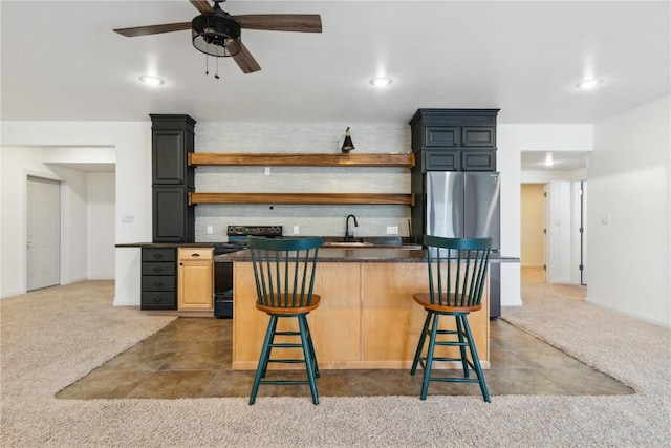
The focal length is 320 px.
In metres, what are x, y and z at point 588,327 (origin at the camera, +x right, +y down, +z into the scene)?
(2.77, 1.14, 3.52)

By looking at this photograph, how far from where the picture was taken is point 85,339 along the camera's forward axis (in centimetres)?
316

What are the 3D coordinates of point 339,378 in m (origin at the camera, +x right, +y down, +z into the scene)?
(0.03, 1.12, 2.34)

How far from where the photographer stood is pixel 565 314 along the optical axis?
13.4 ft

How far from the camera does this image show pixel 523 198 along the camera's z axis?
856 centimetres

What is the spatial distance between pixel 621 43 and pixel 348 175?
9.84 feet

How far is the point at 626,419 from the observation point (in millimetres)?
1870

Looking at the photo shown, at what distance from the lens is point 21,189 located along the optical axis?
525cm

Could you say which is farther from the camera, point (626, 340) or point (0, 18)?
point (626, 340)

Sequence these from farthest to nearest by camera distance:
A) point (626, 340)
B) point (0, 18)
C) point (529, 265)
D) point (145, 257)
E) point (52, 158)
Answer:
point (529, 265)
point (52, 158)
point (145, 257)
point (626, 340)
point (0, 18)

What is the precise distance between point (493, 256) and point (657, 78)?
275cm

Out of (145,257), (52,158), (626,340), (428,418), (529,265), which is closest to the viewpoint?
(428,418)

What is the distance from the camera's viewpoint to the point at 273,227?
176 inches

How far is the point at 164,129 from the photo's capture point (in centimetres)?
425

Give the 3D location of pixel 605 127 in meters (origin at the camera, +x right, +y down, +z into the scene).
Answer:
(3.69, -1.32, 4.39)

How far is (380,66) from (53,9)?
2.41 metres

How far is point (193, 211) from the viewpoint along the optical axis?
4516 mm

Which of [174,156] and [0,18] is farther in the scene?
[174,156]

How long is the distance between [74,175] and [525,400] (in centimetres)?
788

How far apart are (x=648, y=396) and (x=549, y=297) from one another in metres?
3.19

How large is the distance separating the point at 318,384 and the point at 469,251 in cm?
138

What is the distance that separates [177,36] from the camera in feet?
8.13

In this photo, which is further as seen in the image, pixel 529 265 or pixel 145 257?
pixel 529 265
